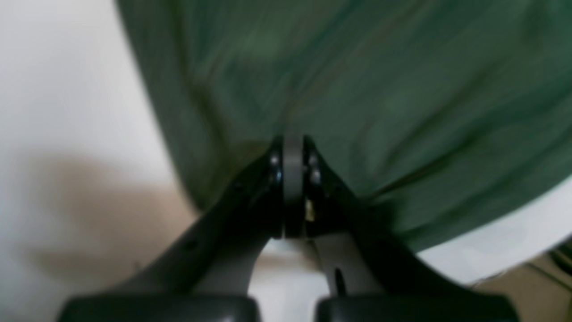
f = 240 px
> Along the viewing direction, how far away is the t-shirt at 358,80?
Estimated at 5.4 inches.
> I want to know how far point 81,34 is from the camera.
It's 5.4 inches away.
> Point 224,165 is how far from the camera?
Its depth is about 5.9 inches.
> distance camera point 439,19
I'd say 5.0 inches.
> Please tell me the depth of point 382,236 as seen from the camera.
2.6 inches, roughly.
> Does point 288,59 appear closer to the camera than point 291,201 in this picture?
Nope.
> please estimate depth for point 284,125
Around 5.8 inches.
